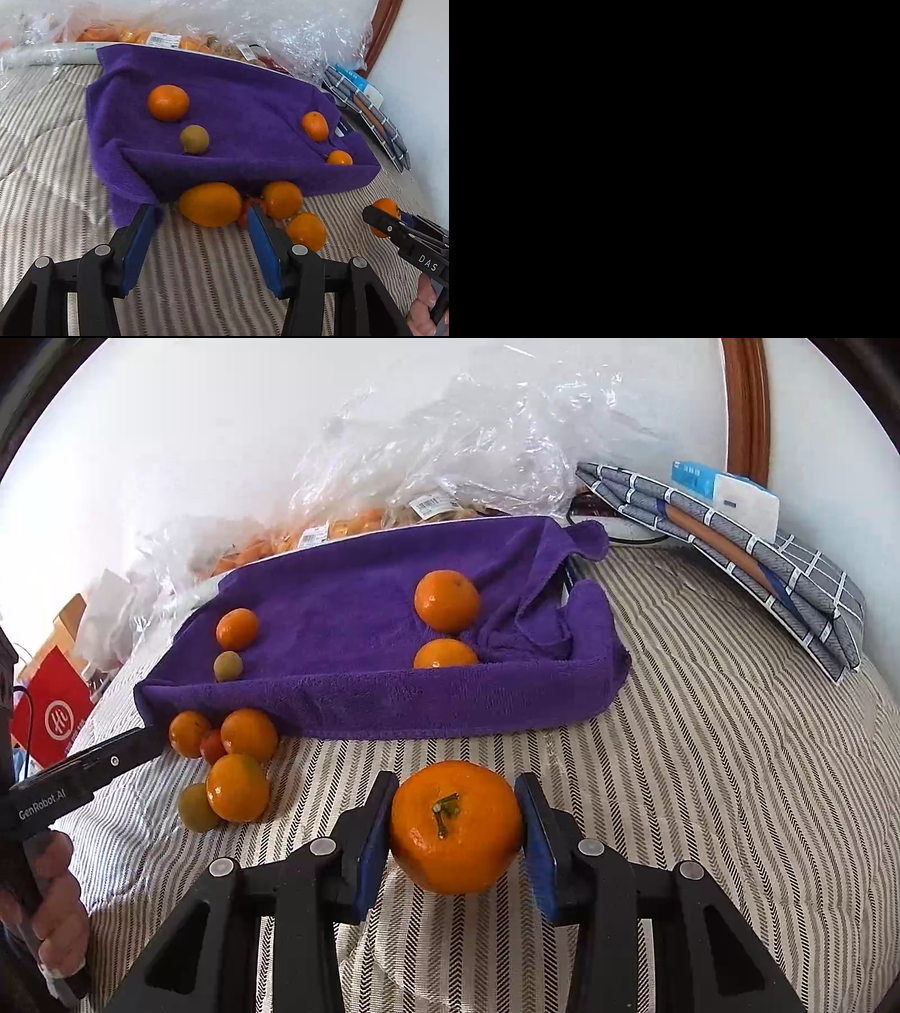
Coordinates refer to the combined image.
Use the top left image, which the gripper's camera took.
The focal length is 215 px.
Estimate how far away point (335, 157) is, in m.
0.213
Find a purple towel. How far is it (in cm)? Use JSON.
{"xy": [240, 121], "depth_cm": 24.4}
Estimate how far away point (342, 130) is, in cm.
28.7
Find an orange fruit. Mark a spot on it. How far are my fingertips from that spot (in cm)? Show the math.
Where the fingertips would meet: pixel (200, 209), depth ≈ 13.1 cm
Orange fruit: pixel (210, 204), depth ≈ 13.4 cm
Ahead = object depth - fingertip depth = 13.4 - 13.1 = 0.3 cm
Right of the fingertips ≈ 0.6 cm
Down from the fingertips ≈ -0.2 cm
Straight-line distance = sqrt(ahead^2 + right^2 + down^2) = sqrt(0.3^2 + 0.6^2 + (-0.2)^2) = 0.7 cm
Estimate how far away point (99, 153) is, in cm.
11.6
